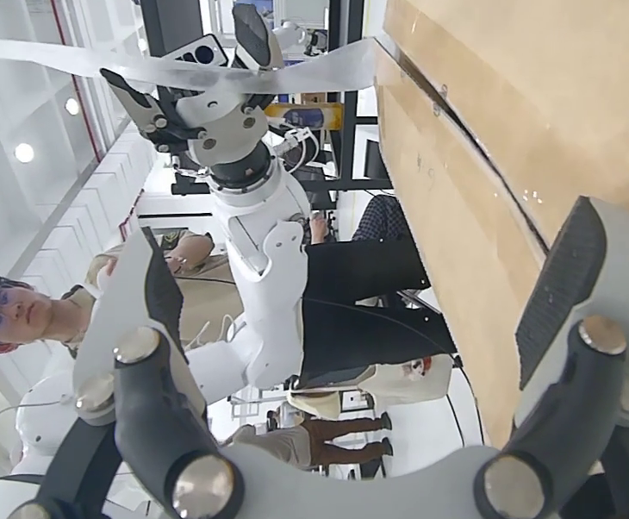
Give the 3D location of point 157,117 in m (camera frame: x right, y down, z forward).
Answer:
(-0.125, -0.106, 0.331)

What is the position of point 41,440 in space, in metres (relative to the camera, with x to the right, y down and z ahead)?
(-0.316, 0.211, 0.558)

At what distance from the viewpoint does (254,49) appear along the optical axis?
0.315m

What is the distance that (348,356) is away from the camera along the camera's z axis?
3.219 ft

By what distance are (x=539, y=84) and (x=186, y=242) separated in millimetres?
1099

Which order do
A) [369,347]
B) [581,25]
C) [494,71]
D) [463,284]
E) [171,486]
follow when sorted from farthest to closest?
[369,347]
[463,284]
[494,71]
[581,25]
[171,486]

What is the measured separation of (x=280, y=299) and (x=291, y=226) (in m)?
0.109

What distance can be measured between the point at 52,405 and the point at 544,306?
635 millimetres

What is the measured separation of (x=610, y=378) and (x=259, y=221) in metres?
0.421

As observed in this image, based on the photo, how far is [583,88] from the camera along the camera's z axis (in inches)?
3.82

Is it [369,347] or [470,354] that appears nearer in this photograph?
[470,354]

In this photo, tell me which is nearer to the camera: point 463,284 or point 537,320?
point 537,320

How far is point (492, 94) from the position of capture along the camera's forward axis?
0.143m

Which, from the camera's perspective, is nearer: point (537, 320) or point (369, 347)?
point (537, 320)

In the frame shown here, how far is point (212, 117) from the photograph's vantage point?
0.345m

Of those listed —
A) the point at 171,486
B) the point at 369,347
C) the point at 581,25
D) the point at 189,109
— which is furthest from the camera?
the point at 369,347

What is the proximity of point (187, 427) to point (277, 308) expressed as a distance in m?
0.489

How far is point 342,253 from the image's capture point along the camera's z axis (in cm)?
103.7

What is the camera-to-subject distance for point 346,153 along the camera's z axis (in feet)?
2.761

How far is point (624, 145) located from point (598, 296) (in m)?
0.041

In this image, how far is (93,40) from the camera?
5555 millimetres

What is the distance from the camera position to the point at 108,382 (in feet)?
0.290

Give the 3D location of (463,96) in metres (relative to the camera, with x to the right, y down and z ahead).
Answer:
(0.063, -0.067, 0.166)
